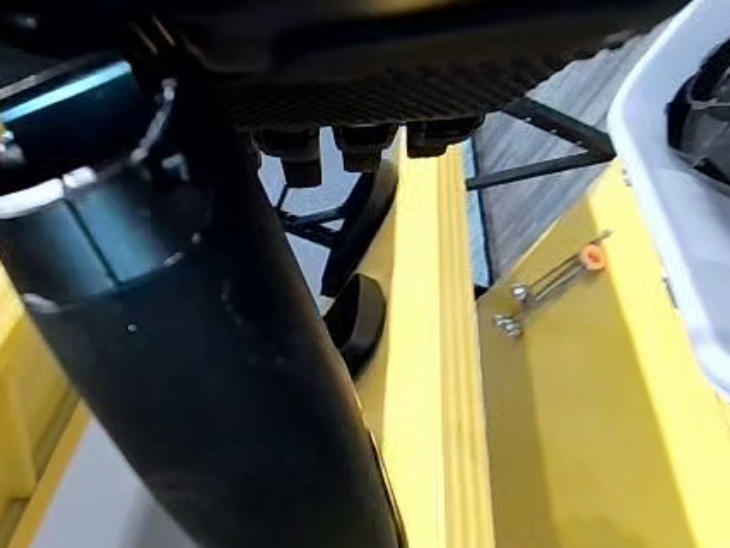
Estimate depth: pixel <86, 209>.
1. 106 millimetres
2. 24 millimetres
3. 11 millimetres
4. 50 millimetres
4
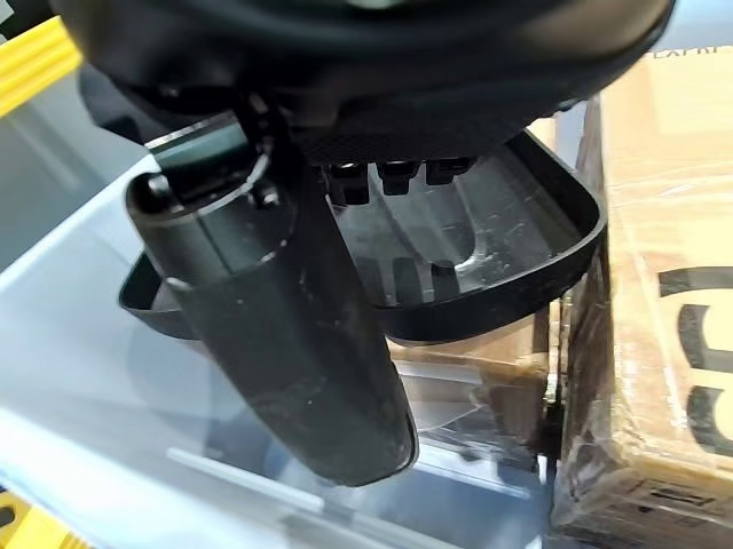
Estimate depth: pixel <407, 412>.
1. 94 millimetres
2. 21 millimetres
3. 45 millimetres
1
